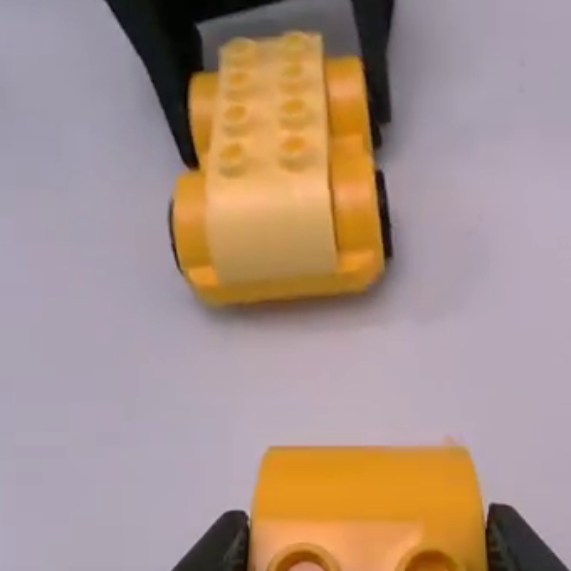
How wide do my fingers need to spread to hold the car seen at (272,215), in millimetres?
55 mm

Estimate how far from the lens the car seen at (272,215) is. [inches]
6.8 in

